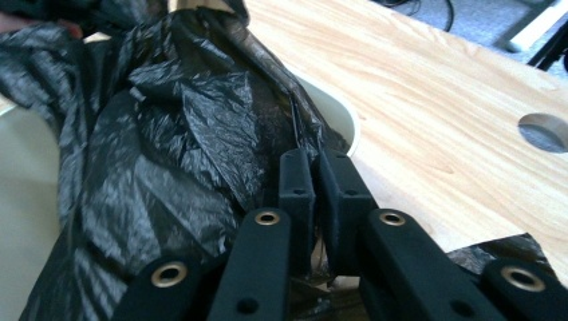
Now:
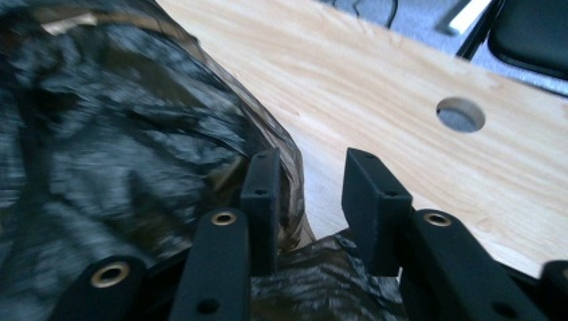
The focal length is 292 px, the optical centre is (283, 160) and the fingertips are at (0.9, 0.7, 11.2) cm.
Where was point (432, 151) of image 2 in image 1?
[513, 169]
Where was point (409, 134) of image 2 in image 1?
[486, 149]
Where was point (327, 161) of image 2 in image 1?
[396, 170]
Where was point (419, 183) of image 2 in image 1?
[499, 203]
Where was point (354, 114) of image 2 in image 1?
[425, 123]
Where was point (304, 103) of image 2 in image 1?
[372, 109]
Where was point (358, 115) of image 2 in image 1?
[429, 125]
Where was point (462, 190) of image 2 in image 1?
[551, 215]
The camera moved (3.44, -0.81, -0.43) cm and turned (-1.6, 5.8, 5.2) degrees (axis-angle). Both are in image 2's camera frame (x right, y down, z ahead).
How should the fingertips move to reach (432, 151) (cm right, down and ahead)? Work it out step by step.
Same point in image 1: (513, 169)
Lens distortion: small
Without the rotation = (513, 169) rotated by (1.6, -5.8, -5.2) degrees = (468, 142)
Parallax in x = 468 - 432 = 36 px
Pixels from centre = 468 - 283 = 185 px
Depth = (focal length * move right - pixels from centre * move ahead) / parallax = (292 * 3.44 - 185 * (-0.43)) / 36 = (1004.48 - (-79.55)) / 36 = 1084.03 / 36 = 30.1 cm
Right of the camera = (x - centre x) * depth / focal length = (432 - 283) * 30.1 / 292 = 15.4 cm
Down from the camera = (y - centre y) * depth / focal length = (151 - 160) * 30.1 / 292 = -0.9 cm
Offset = (right, down, depth) - fingertips = (15.4, -0.9, 30.1) - (0.9, 0.7, 11.2) = (14.5, -1.6, 18.9) cm
Between the fingers? no
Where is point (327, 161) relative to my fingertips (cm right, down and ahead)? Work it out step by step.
Same point in image 1: (396, 170)
Lens distortion: small
Without the rotation = (396, 170) rotated by (1.6, -5.8, -5.2) degrees = (363, 153)
Parallax in x = 363 - 327 = 36 px
Pixels from centre = 363 - 283 = 80 px
Depth = (focal length * move right - pixels from centre * move ahead) / parallax = (292 * 3.44 - 80 * (-0.43)) / 36 = (1004.48 - (-34.4)) / 36 = 1038.88 / 36 = 28.9 cm
Right of the camera = (x - centre x) * depth / focal length = (327 - 283) * 28.9 / 292 = 4.4 cm
Down from the camera = (y - centre y) * depth / focal length = (161 - 160) * 28.9 / 292 = 0.1 cm
Offset = (right, down, depth) - fingertips = (4.4, 0.1, 28.9) - (0.9, 0.7, 11.2) = (3.5, -0.6, 17.7) cm
Between the fingers? no
